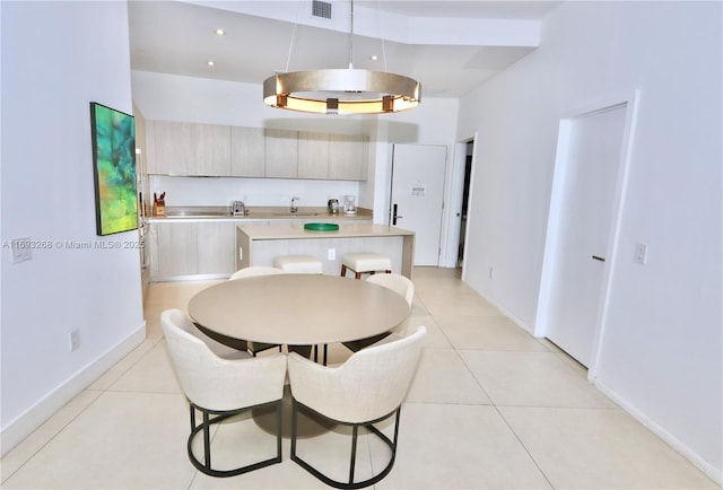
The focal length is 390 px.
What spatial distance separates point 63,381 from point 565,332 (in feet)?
12.3

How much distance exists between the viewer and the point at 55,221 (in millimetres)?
2273

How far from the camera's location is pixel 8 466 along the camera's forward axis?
1.88 meters

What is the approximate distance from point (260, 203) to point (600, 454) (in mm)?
5082

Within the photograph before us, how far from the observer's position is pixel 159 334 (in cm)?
348

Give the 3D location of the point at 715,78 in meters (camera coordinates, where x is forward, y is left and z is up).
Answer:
(2.07, -1.87, 0.88)

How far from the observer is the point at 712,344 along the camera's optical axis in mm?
2023

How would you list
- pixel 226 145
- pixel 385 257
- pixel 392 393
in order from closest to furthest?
pixel 392 393, pixel 385 257, pixel 226 145

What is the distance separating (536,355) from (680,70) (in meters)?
2.29

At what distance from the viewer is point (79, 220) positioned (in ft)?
8.18

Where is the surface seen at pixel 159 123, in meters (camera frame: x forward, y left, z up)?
(5.02, 2.58, 1.55)

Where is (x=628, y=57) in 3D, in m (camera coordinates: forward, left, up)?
(2.67, -1.82, 1.28)

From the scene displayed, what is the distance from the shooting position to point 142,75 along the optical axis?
5.10m

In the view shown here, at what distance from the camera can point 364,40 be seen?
368cm

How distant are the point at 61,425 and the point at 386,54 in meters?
4.06

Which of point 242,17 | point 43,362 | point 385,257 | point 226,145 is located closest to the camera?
point 43,362

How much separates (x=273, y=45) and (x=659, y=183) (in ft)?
11.5

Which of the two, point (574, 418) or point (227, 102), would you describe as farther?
point (227, 102)

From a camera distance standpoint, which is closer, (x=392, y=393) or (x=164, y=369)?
(x=392, y=393)

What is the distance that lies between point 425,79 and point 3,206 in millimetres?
4477

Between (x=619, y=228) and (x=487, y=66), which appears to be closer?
(x=619, y=228)

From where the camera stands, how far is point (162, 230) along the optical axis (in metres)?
4.93

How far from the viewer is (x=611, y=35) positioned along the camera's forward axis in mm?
2834
